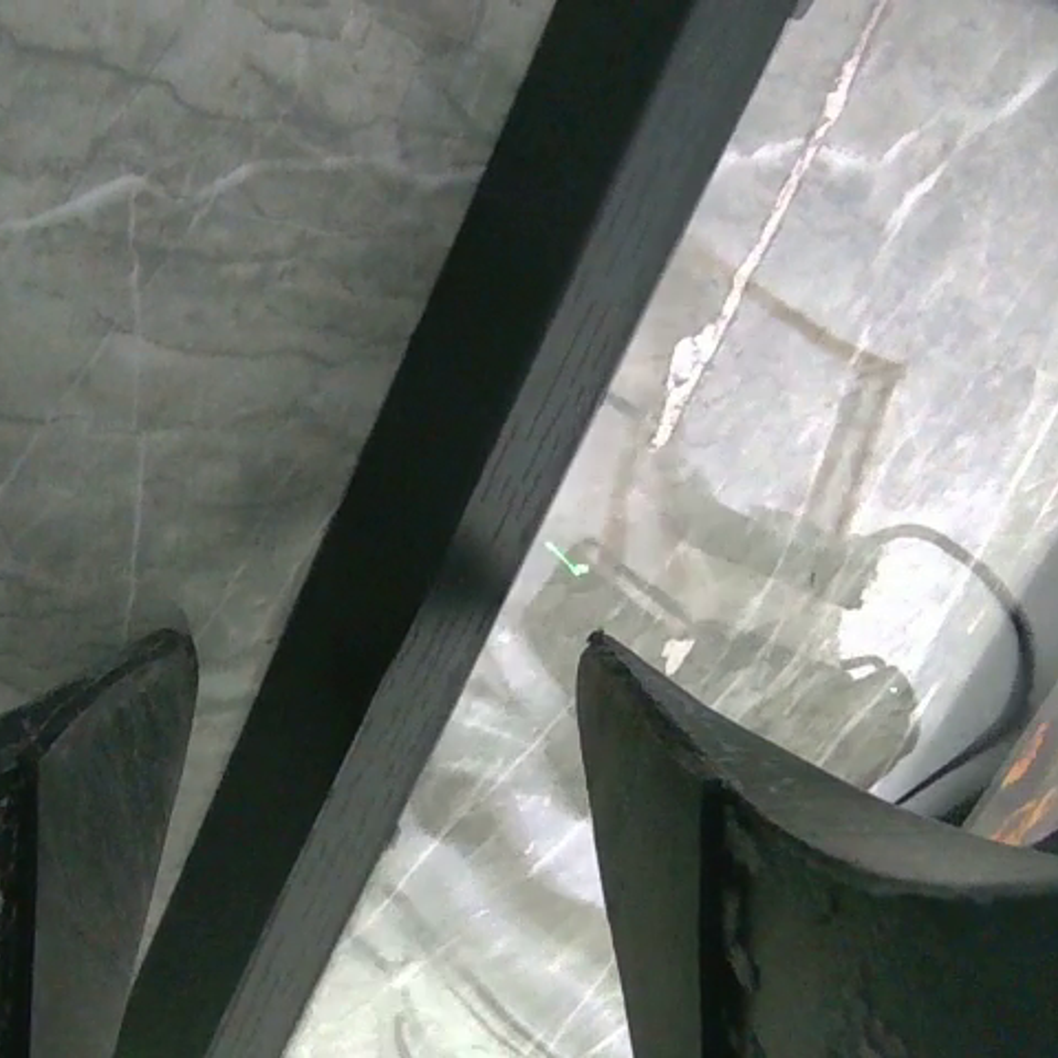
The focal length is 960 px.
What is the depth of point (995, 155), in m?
0.22
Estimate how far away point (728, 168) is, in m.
0.17
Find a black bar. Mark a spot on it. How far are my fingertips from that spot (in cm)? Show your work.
Where the fingertips would meet: pixel (376, 647), depth ~ 14.9 cm
Black bar: pixel (649, 65), depth ~ 13.1 cm
Forward = object depth - fingertip depth = 13.1 - 14.9 = -1.8 cm
Right of the fingertips ~ 3.8 cm
Down from the fingertips ~ -8.2 cm
Straight-line distance = sqrt(forward**2 + right**2 + down**2) = sqrt((-1.8)**2 + 3.8**2 + (-8.2)**2) = 9.2 cm
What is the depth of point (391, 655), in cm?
15.1
